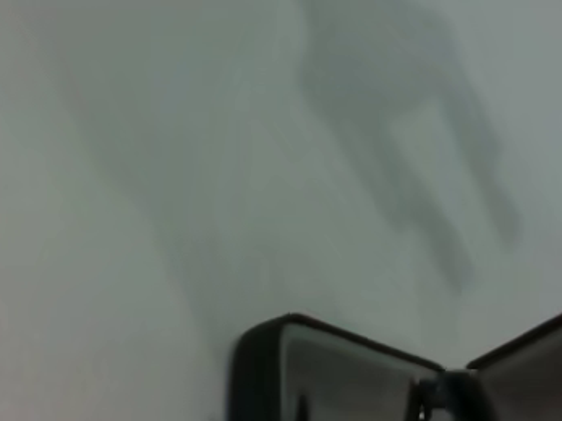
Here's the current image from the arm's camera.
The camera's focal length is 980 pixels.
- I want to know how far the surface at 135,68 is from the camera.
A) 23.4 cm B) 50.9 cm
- A) 23.4 cm
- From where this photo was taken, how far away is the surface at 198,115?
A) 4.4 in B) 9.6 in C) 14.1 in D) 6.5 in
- B) 9.6 in
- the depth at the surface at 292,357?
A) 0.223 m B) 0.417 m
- A) 0.223 m
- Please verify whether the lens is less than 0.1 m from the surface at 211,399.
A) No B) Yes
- A) No
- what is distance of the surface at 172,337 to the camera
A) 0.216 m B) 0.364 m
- A) 0.216 m
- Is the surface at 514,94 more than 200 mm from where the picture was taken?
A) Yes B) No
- A) Yes
